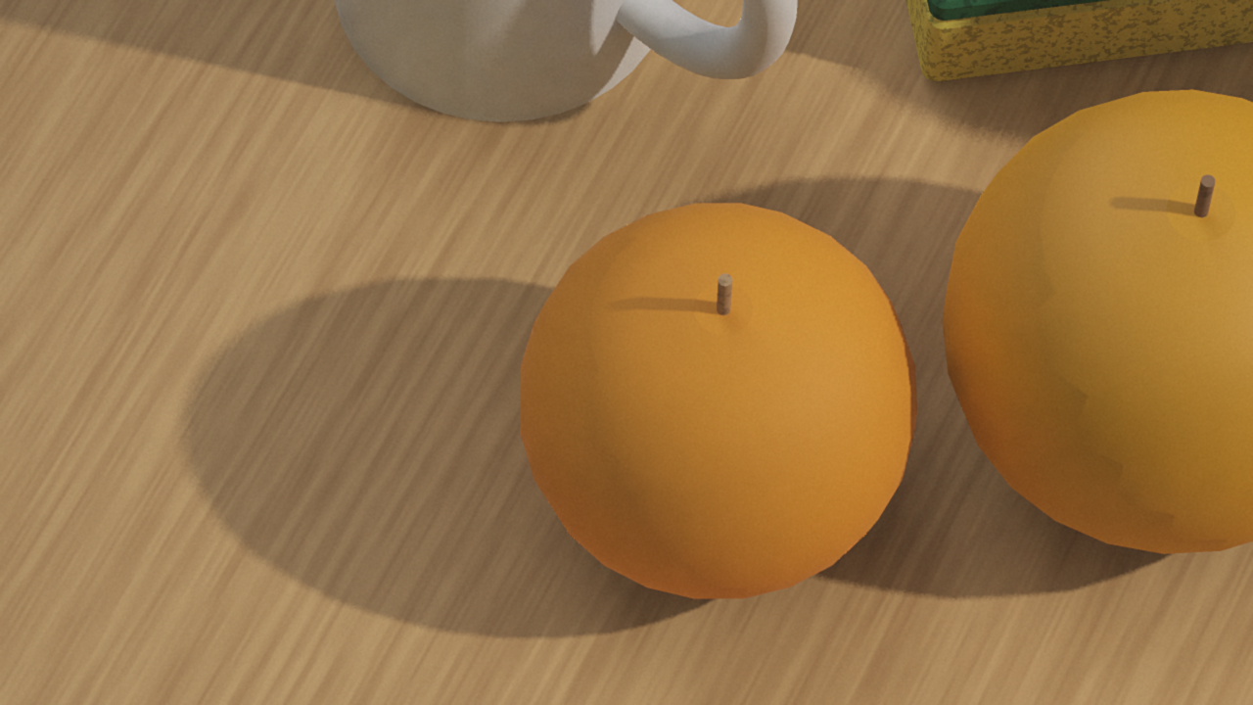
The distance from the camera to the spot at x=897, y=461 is 85 cm.
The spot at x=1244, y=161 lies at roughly 84 cm from the camera.
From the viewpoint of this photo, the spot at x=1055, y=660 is 87 cm away.
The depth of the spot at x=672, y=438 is 83 cm.
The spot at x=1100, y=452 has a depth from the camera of 83 cm.
